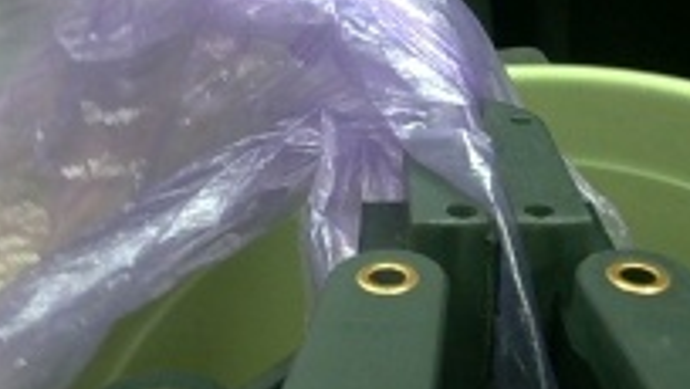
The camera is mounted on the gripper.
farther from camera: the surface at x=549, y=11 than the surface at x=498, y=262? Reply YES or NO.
YES
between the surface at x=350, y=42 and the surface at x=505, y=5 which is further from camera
The surface at x=505, y=5, by depth.
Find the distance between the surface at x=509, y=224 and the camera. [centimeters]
Its depth is about 8.6 centimeters.
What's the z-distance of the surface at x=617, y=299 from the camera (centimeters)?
6.9 centimeters or so.
